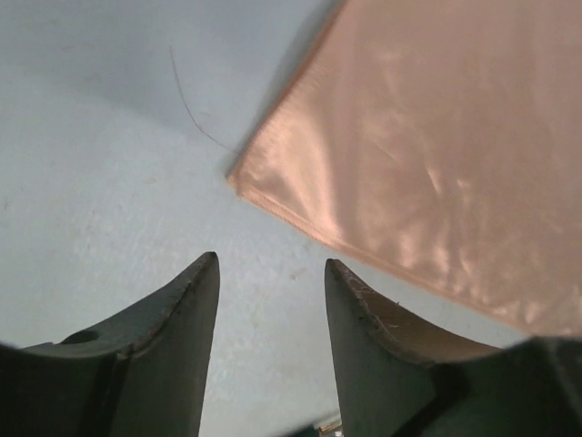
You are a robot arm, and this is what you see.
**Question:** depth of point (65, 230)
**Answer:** Roughly 17.1cm.

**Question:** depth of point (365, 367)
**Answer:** Roughly 8.2cm.

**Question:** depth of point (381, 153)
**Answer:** Roughly 21.6cm.

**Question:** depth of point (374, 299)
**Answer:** Roughly 10.2cm.

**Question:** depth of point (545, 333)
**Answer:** Roughly 42.5cm.

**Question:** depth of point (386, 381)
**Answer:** Roughly 6.8cm.

